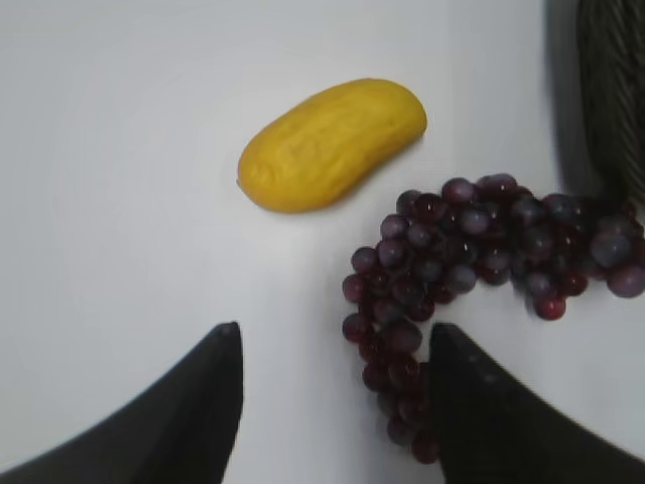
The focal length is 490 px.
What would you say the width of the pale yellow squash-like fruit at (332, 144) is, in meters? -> 0.061m.
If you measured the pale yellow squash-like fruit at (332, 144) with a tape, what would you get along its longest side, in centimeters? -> 11.5cm.
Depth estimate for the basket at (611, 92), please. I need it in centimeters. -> 26.8cm.
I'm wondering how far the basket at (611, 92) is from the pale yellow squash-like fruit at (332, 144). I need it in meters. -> 0.152m.
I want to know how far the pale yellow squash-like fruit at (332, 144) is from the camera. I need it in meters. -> 0.288m.
